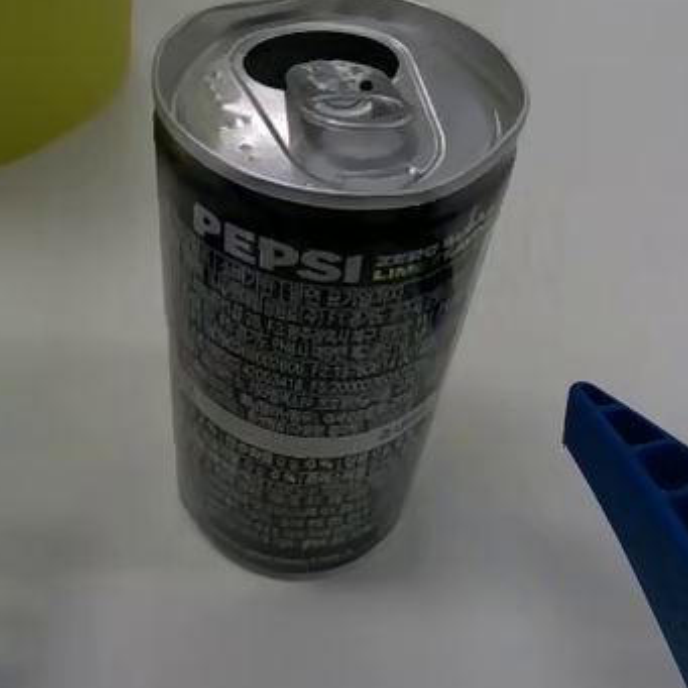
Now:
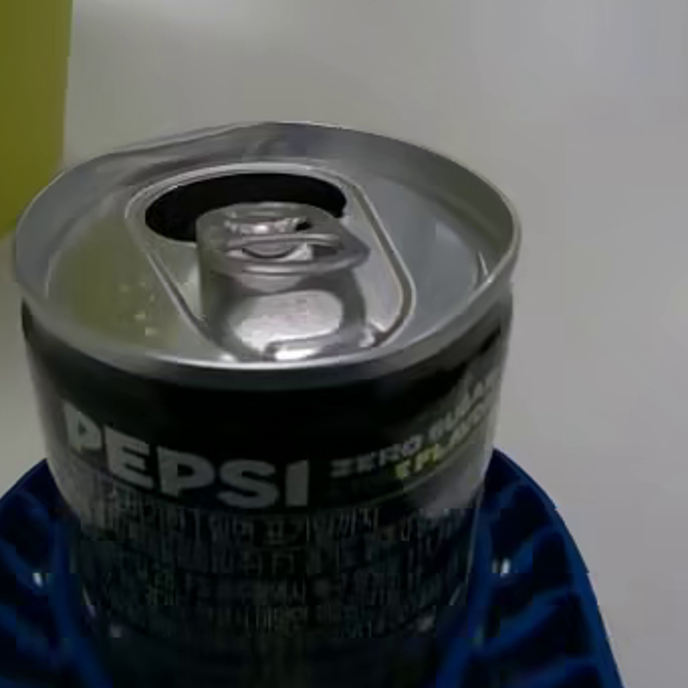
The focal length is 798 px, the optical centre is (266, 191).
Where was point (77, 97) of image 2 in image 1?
[145, 8]
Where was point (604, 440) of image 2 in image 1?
[606, 278]
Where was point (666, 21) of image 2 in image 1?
out of view
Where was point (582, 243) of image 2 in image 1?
[601, 123]
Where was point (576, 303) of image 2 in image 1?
[591, 172]
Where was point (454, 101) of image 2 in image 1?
[490, 4]
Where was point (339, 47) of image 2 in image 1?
out of view
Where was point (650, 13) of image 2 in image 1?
out of view
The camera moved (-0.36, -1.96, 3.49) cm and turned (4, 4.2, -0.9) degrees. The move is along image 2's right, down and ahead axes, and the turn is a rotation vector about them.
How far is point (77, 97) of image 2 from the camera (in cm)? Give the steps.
Same point in image 1: (145, 8)
Lens distortion: small
Without the rotation = (145, 8) rotated by (-4, -4.2, 0.9) degrees = (89, 61)
Shift in y = 61 - 97 = -36 px
Pixels from centre = 61 - 191 = -130 px
Depth = (focal length · move down - pixels from centre · move ahead) / shift = (798 · (-1.96) - (-130) · 3.49) / (-36) = (-1564.08 - (-453.7)) / (-36) = -1110.38 / (-36) = 30.8 cm
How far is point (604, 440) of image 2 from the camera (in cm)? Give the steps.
Same point in image 1: (606, 278)
Lens distortion: small
Without the rotation = (606, 278) rotated by (-4, -4.2, 0.9) degrees = (540, 336)
Shift in y = 336 - 440 = -104 px
Pixels from centre = 336 - 191 = 145 px
Depth = (focal length · move down - pixels from centre · move ahead) / shift = (798 · (-1.96) - 145 · 3.49) / (-104) = (-1564.08 - 506.05) / (-104) = -2070.13 / (-104) = 19.9 cm
